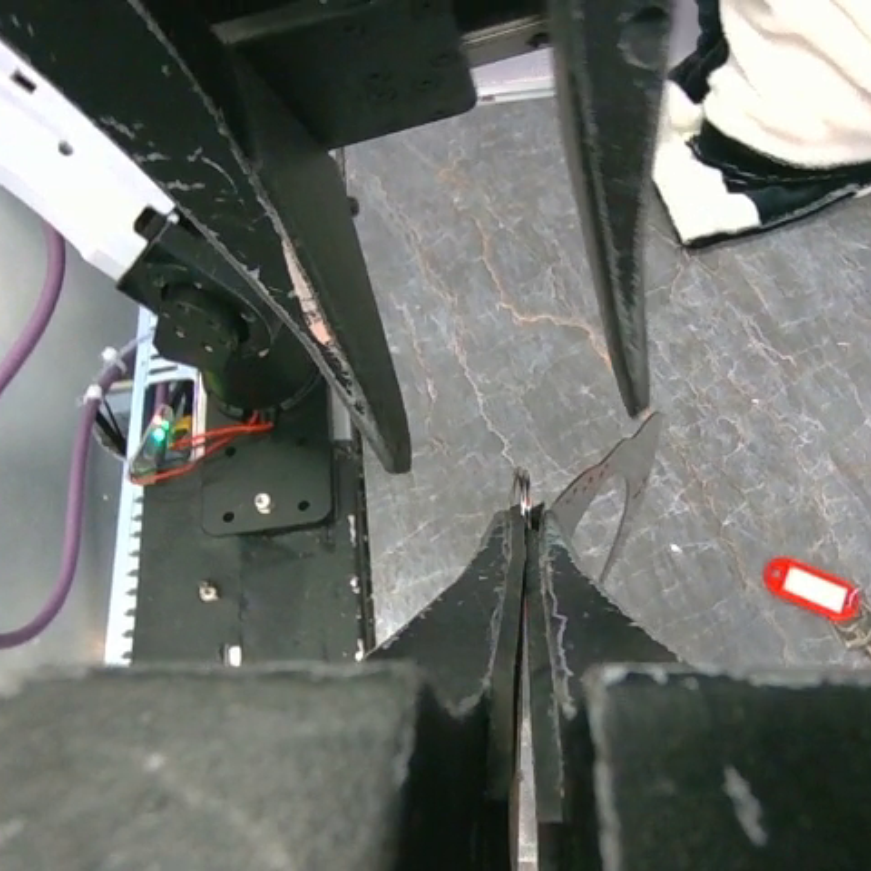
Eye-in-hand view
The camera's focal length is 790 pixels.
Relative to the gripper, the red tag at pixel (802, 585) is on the right.
